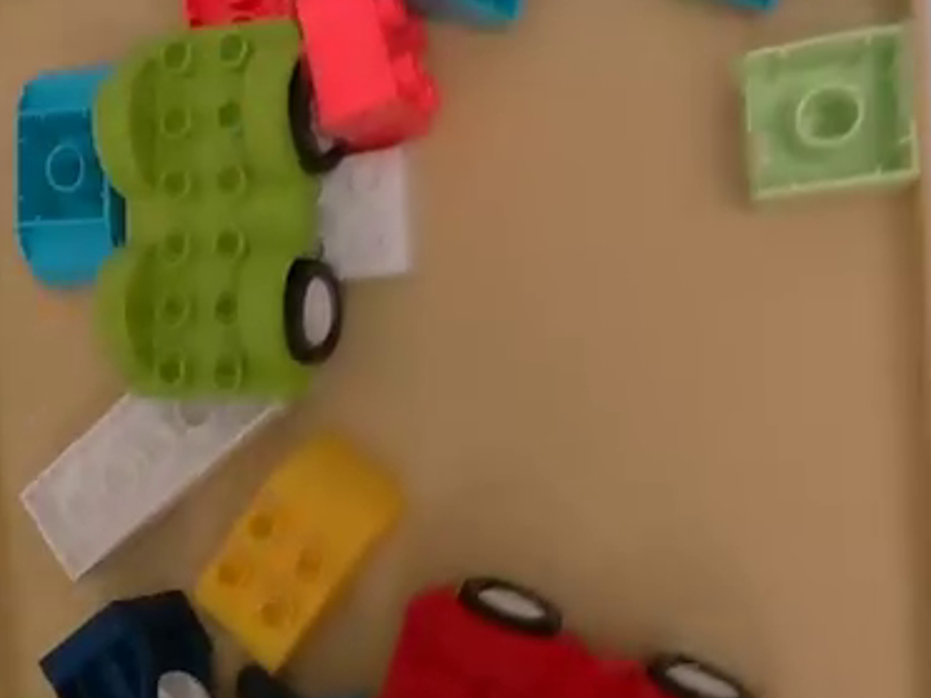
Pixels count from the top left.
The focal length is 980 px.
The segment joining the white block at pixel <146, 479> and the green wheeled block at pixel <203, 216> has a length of 3.0 inches.
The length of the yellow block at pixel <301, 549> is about 2.4 inches.
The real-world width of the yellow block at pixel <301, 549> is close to 1.4 inches.
